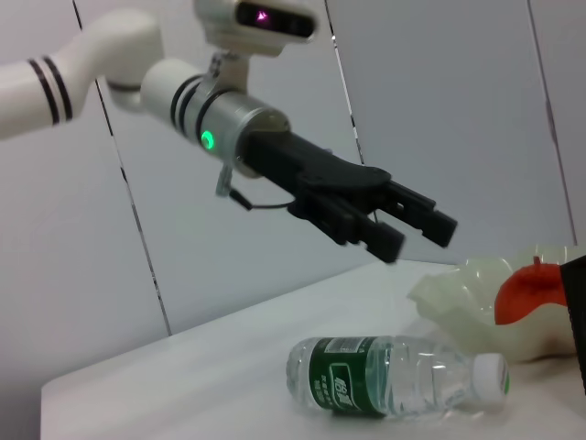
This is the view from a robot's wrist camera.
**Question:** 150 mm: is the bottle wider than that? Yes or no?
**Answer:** no

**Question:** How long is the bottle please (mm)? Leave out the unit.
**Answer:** 177

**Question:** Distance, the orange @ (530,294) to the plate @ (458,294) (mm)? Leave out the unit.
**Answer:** 121

